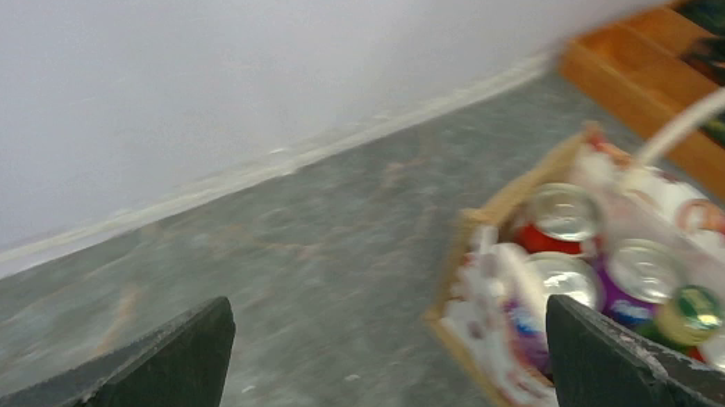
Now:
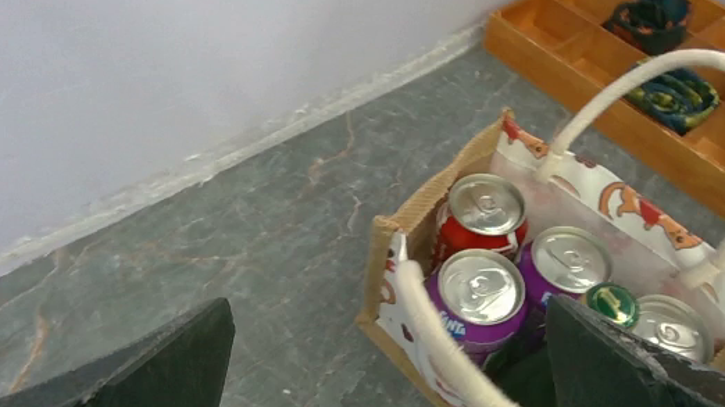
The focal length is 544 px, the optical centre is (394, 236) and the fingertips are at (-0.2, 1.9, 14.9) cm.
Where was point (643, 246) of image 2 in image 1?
[720, 264]
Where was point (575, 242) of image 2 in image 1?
[650, 255]
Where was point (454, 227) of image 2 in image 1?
[531, 230]
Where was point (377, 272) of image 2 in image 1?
[450, 269]
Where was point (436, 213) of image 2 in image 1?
[514, 216]
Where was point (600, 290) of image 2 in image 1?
[686, 291]
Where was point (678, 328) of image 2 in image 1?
out of view
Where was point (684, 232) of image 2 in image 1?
out of view
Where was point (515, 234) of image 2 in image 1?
[592, 242]
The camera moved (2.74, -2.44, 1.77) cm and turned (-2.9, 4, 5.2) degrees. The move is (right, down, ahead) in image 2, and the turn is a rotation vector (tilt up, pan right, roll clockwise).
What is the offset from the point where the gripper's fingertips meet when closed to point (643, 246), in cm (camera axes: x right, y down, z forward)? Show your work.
Same point in image 1: (720, 264)
Lens distortion: small
With the camera's turn undone = (720, 264) rotated by (2.9, -4, -5.2) degrees = (670, 209)
Parallax in y = 209 - 246 = -37 px
Pixels from centre = 209 - 236 = -27 px
Depth = (focal length × move down - pixels from centre × move ahead) / parallax = (544 × (-2.44) - (-27) × 1.77) / (-37) = (-1327.36 - (-47.79)) / (-37) = -1279.57 / (-37) = 34.6 cm
Right of the camera ≈ 16.0 cm
Down from the camera ≈ 0.6 cm
Offset = (right, down, depth) - fingertips = (16.0, 0.6, 34.6) - (-0.2, 1.9, 14.9) = (16.2, -1.3, 19.7) cm
Between the fingers? no
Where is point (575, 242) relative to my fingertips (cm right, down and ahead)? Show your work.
Same point in image 1: (650, 255)
Lens distortion: small
With the camera's turn undone = (650, 255) rotated by (2.9, -4, -5.2) degrees = (605, 206)
Parallax in y = 206 - 242 = -36 px
Pixels from centre = 206 - 236 = -30 px
Depth = (focal length × move down - pixels from centre × move ahead) / parallax = (544 × (-2.44) - (-30) × 1.77) / (-36) = (-1327.36 - (-53.1)) / (-36) = -1274.26 / (-36) = 35.4 cm
Right of the camera = (x - centre x) × depth / focal length = (575 - 394) × 35.4 / 544 = 11.8 cm
Down from the camera = (y - centre y) × depth / focal length = (242 - 236) × 35.4 / 544 = 0.4 cm
Offset = (right, down, depth) - fingertips = (11.8, 0.4, 35.4) - (-0.2, 1.9, 14.9) = (12.0, -1.5, 20.5) cm
Between the fingers? no
